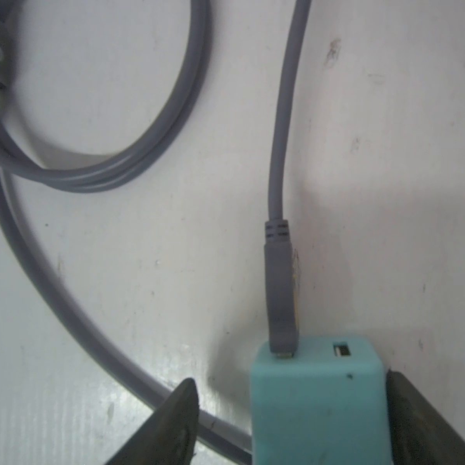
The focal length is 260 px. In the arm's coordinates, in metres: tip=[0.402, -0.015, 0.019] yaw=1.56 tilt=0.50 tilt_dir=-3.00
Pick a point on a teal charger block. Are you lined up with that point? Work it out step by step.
Teal charger block: pixel (317, 411)
Going straight down, the gripper lands at: (283, 391)
Error right in the picture ≈ 0.011 m
Error up in the picture ≈ 0.005 m (measured in the arm's xy plane; from this camera angle, the point appears below the landing spot)
Picture right, in the arm's axes = (cos(yaw), sin(yaw)) = (cos(1.56), sin(1.56)) = (0.011, 1.000)
Picture up, in the arm's axes = (-sin(yaw), cos(yaw)) = (-1.000, 0.011)
Move = error right · picture right + error up · picture up = 0.011 · (0.011, 1.000) + 0.005 · (-1.000, 0.011) = (-0.005, 0.011) m
Target = tip + move = (0.402, -0.015) + (-0.005, 0.011) = (0.397, -0.004) m
Length of the move = √((-0.005)² + 0.011²) = 0.012 m
Lined up (within 0.02 m)? 0.012 < 0.02, so yes
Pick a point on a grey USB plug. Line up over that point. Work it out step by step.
Grey USB plug: pixel (279, 281)
Going straight down, the gripper lands at: (283, 391)
Error right in the picture ≈ 0.000 m
Error up in the picture ≈ 0.039 m
Picture right, in the arm's axes = (cos(yaw), sin(yaw)) = (cos(1.56), sin(1.56)) = (0.011, 1.000)
Picture up, in the arm's axes = (-sin(yaw), cos(yaw)) = (-1.000, 0.011)
Move = error right · picture right + error up · picture up = 0.000 · (0.011, 1.000) + 0.039 · (-1.000, 0.011) = (-0.039, 0.000) m
Target = tip + move = (0.402, -0.015) + (-0.039, 0.000) = (0.363, -0.015) m
Length of the move = √((-0.039)² + 0.000²) = 0.039 m
Lined up before the move (within 0.02 m)? 0.039 ≥ 0.02, so no
